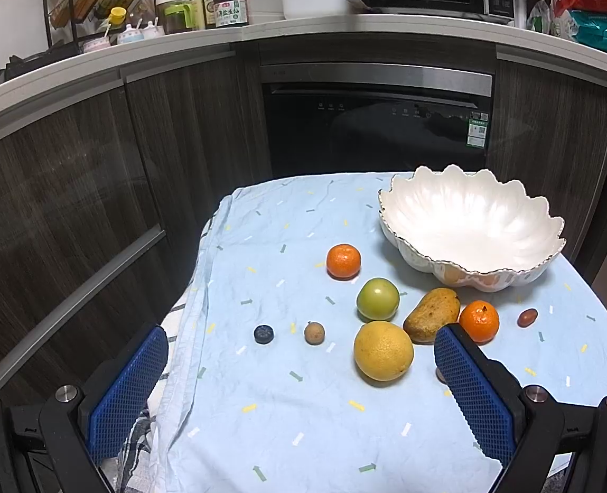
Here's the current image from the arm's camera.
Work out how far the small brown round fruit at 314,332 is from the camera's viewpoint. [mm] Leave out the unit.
333
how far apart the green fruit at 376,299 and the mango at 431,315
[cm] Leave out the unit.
6.2
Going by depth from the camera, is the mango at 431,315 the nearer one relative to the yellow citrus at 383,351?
No.
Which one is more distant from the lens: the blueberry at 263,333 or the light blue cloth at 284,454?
blueberry
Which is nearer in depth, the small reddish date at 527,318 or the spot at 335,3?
small reddish date at 527,318
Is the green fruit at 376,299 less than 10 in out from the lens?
No.
